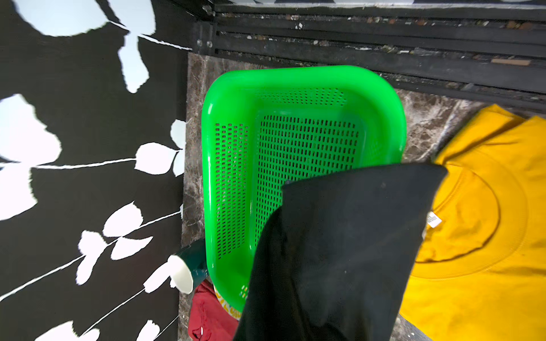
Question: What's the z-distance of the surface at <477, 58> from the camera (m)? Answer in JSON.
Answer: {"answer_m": 0.218}

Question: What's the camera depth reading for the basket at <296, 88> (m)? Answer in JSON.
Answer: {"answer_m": 0.203}

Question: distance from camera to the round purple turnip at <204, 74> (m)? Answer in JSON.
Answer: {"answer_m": null}

